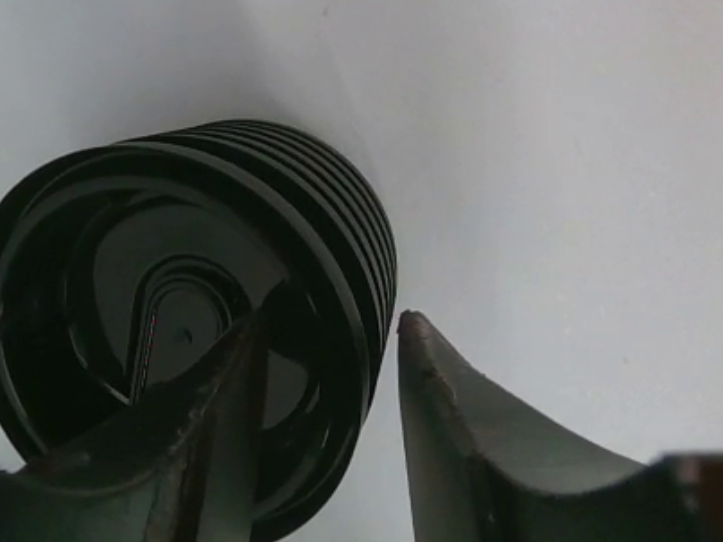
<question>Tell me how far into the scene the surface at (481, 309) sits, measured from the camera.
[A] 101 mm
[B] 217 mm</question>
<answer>[B]</answer>
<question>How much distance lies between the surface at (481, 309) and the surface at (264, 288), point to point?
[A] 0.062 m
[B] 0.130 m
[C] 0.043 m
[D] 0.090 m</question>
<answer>[D]</answer>
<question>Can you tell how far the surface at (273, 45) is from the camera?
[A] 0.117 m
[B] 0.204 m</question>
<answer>[B]</answer>
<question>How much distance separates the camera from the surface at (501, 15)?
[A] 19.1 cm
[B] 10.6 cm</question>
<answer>[A]</answer>
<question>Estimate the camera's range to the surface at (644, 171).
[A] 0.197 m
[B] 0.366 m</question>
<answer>[A]</answer>
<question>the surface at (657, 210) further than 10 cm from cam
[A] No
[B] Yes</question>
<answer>[B]</answer>
